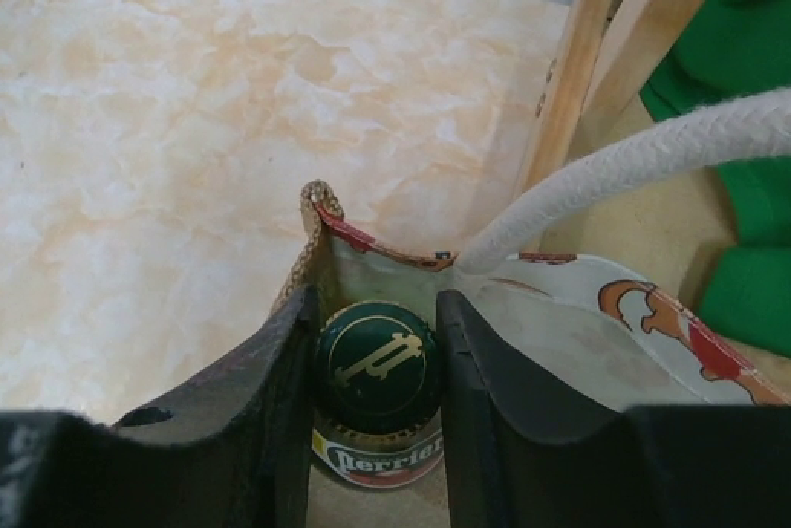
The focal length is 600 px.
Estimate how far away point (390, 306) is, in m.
0.121
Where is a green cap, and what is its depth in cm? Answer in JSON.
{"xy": [377, 358], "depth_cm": 11.6}
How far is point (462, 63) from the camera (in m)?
0.347
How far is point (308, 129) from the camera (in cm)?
33.3
